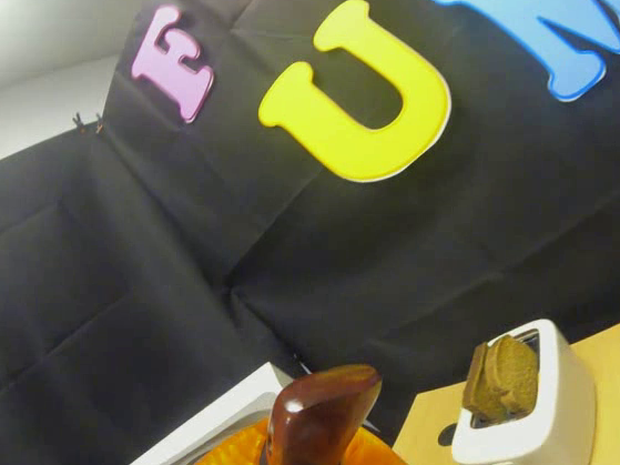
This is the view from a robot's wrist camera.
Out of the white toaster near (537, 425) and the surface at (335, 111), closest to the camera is the white toaster near (537, 425).
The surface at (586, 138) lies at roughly four hundred one millimetres from the camera.
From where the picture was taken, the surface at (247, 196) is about seven hundred sixty-five millimetres away.
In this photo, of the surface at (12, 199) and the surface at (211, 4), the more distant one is the surface at (12, 199).
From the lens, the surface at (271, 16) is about five hundred eighty millimetres away.
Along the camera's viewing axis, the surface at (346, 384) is eighty-two millimetres out.
